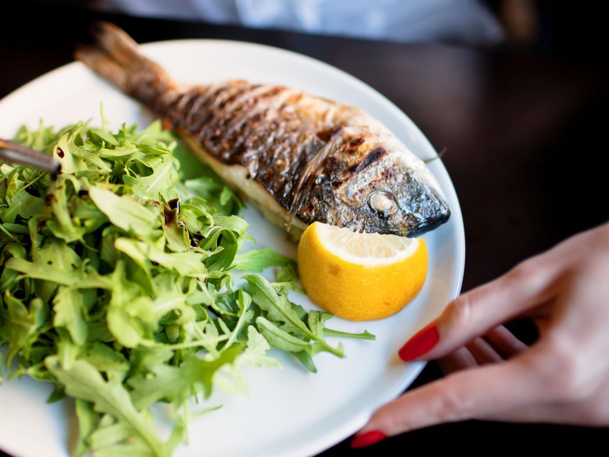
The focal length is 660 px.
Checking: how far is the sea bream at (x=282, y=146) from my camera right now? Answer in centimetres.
37.2 centimetres
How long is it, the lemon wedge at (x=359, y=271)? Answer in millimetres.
62 millimetres
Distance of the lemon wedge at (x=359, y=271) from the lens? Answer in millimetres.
307 millimetres
